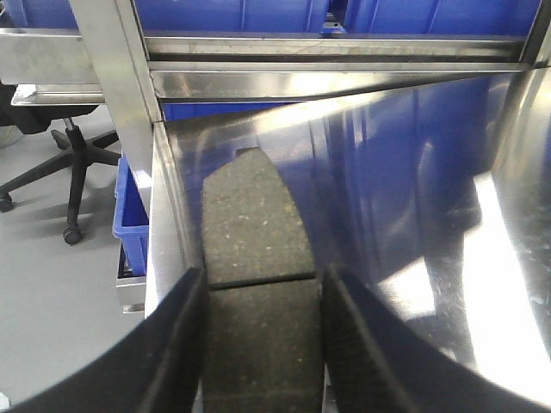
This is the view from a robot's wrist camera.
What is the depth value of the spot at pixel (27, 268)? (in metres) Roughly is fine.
1.4 m

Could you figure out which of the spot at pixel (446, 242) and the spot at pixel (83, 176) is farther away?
the spot at pixel (83, 176)

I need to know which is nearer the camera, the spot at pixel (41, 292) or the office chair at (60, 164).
the spot at pixel (41, 292)

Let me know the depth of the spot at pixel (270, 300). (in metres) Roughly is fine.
0.1 m

